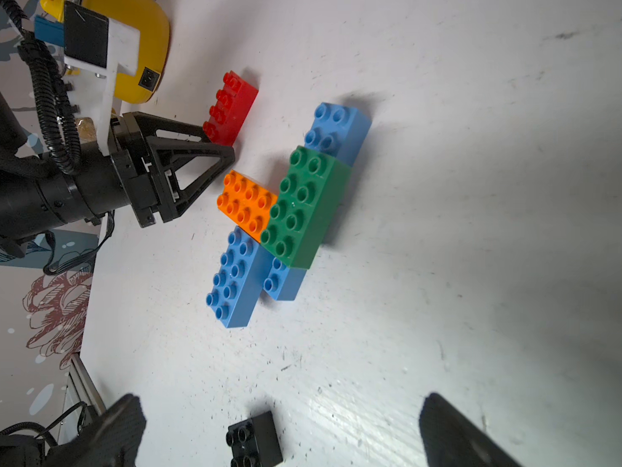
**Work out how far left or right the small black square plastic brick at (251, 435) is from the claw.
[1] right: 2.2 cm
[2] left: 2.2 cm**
2

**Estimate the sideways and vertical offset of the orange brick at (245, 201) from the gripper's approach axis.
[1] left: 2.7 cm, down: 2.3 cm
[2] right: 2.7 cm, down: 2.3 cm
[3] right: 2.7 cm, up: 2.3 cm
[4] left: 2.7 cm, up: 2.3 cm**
4

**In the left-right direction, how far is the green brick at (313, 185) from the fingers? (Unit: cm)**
Right: 1.7 cm.

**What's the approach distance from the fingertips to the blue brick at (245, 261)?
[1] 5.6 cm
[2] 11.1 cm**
2

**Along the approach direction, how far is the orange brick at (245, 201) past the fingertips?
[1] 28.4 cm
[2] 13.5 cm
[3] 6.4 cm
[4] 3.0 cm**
2

